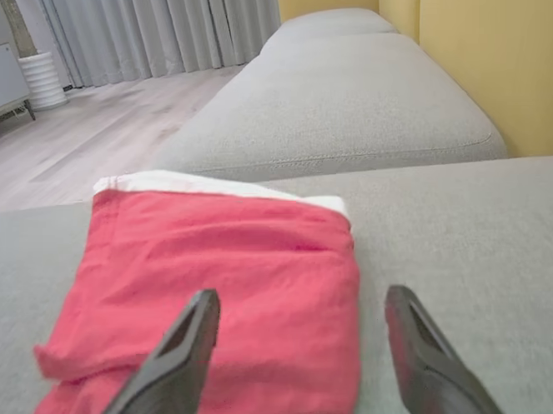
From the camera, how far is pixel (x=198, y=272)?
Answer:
0.21 m
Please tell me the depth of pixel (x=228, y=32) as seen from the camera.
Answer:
3.56 m
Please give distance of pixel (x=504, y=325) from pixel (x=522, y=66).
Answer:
0.55 m
